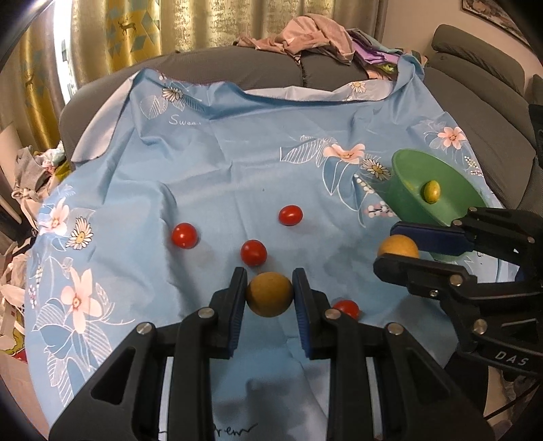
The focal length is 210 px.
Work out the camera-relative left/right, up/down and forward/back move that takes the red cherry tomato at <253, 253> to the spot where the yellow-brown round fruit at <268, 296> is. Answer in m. 0.018 right, 0.004 down and 0.116 back
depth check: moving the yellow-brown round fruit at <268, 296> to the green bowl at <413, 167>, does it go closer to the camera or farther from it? farther
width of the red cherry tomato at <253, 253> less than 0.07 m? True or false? True
